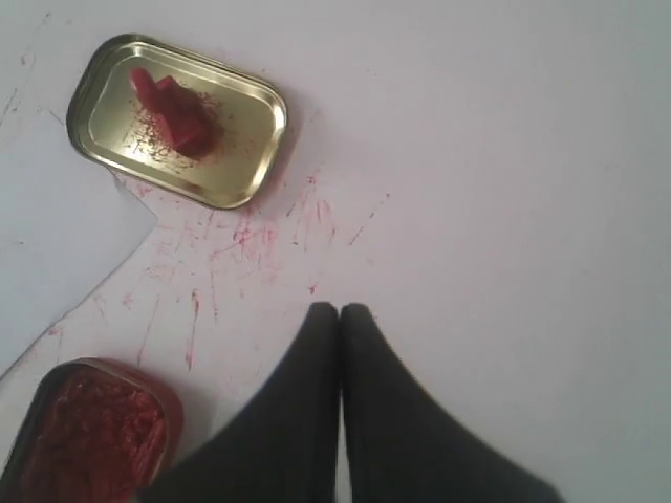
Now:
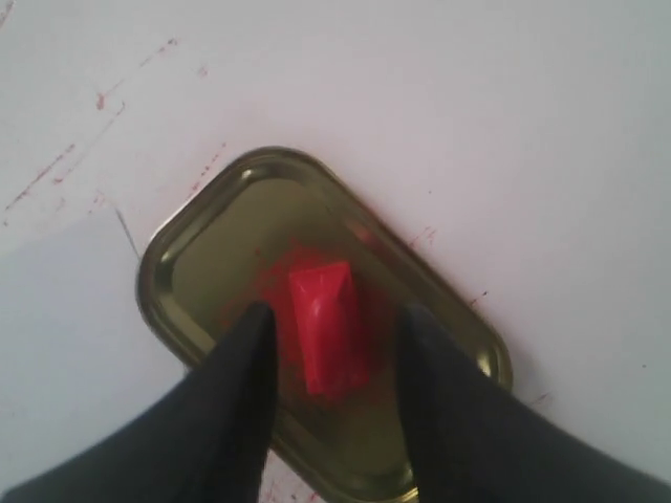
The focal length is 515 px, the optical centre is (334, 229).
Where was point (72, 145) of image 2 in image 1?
[16, 88]
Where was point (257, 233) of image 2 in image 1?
[126, 89]
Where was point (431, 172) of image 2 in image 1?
[210, 19]
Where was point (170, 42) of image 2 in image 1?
[47, 15]
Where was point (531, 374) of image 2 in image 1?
[305, 99]
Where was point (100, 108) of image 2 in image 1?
[24, 64]
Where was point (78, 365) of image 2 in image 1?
[56, 197]
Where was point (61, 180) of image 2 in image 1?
[16, 109]
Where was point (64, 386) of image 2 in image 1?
[53, 211]
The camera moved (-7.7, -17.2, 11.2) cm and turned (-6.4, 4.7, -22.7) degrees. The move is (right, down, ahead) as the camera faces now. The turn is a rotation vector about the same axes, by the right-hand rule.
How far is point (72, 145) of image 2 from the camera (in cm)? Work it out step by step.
In image 1: (16, 88)
Lens distortion: small
Corrected for the turn = (16, 88) rotated by (6.4, -4.7, 22.7) degrees = (38, -119)
Parallax in y = -119 - 145 = -264 px
Pixels from centre = -119 - 229 = -348 px
Depth = (focal length × move down - pixels from centre × move ahead) / parallax = (515 × (-17.2) - (-348) × 11.2) / (-264) = (-8858 - (-3897.6)) / (-264) = -4960.4 / (-264) = 18.8 cm
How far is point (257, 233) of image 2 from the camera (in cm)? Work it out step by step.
In image 1: (126, 89)
Lens distortion: small
Corrected for the turn = (126, 89) rotated by (6.4, -4.7, 22.7) degrees = (154, -65)
Parallax in y = -65 - 233 = -298 px
Pixels from centre = -65 - 229 = -294 px
Depth = (focal length × move down - pixels from centre × move ahead) / parallax = (515 × (-17.2) - (-294) × 11.2) / (-298) = (-8858 - (-3292.8)) / (-298) = -5565.2 / (-298) = 18.7 cm
